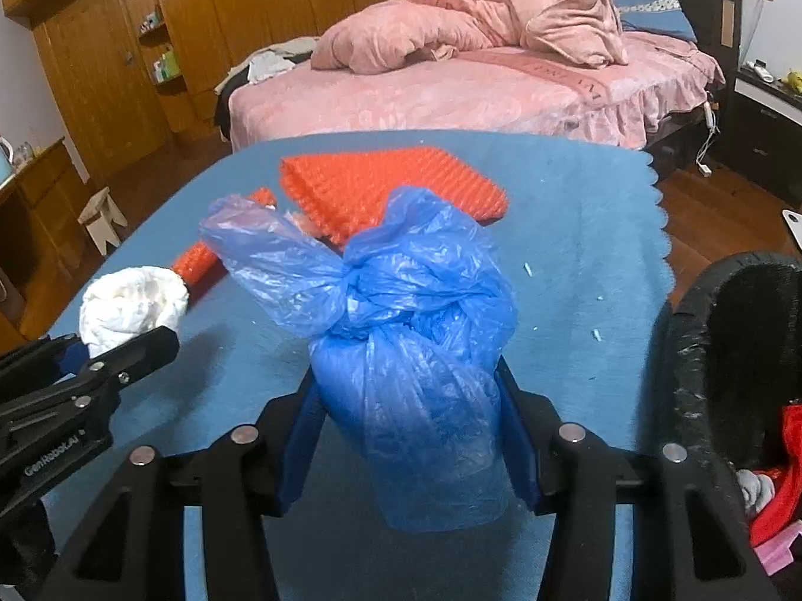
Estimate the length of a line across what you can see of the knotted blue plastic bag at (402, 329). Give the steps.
Actual size ≈ 6.5 cm
Opposite edges: (316, 385), (498, 267)
Size in the image = √((498 − 316)² + (385 − 267)²) = 217 px
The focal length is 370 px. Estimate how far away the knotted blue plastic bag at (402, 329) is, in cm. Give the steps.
Depth = focal length × actual size / size in the image = 370 × 6.5 / 217 = 11.1 cm
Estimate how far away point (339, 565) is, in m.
0.12
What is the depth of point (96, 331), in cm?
11.9
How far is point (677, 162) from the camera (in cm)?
111.0
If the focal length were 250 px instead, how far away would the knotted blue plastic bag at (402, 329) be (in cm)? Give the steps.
Depth = focal length × actual size / size in the image = 250 × 6.5 / 217 = 7.5 cm
